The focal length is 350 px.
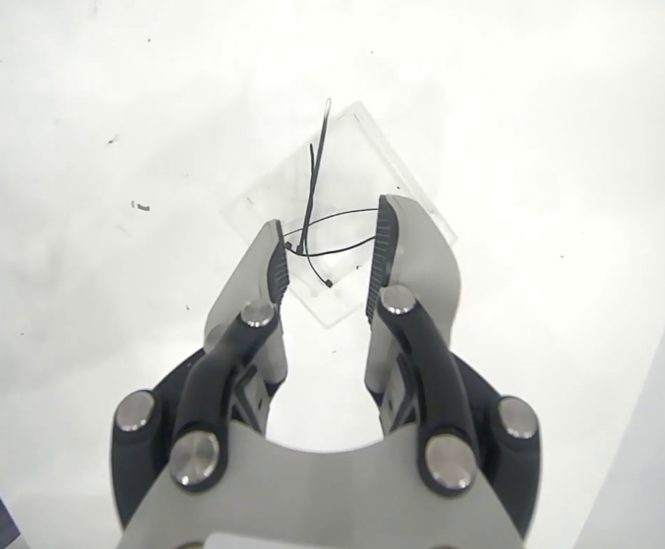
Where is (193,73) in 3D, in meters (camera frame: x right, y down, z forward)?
(-0.078, -0.113, 0.177)

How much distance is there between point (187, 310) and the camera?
0.242 m

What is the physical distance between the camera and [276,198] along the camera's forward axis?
0.211 metres

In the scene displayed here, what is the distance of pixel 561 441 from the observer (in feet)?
1.009

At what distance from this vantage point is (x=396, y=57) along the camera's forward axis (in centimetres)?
17.9

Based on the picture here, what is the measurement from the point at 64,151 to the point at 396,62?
20.7cm

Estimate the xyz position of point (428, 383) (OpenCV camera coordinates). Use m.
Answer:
(0.020, 0.022, 0.074)

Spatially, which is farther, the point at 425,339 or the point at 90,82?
the point at 90,82

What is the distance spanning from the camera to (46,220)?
209 mm

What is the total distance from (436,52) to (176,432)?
0.686 feet

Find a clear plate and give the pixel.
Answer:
(382,162)

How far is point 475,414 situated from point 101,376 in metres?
0.285

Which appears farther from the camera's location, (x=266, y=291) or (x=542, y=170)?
(x=542, y=170)

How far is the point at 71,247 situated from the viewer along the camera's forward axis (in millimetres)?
218

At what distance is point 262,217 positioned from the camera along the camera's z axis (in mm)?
215

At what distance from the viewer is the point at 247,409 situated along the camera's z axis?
0.077 m

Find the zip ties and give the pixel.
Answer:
(313,185)

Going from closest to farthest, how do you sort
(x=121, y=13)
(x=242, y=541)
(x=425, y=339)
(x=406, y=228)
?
(x=242, y=541), (x=425, y=339), (x=406, y=228), (x=121, y=13)

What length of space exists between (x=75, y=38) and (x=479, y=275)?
0.947ft
